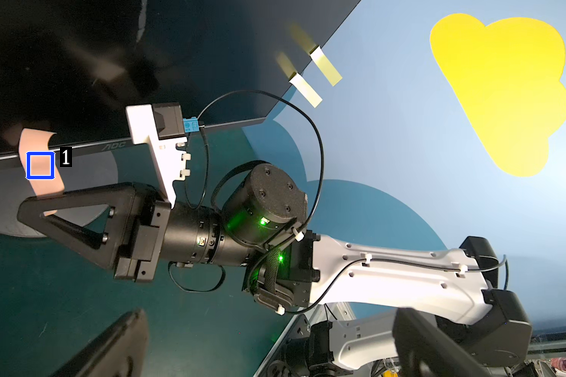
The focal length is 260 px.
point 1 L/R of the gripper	left
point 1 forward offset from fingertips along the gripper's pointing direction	11.7 centimetres
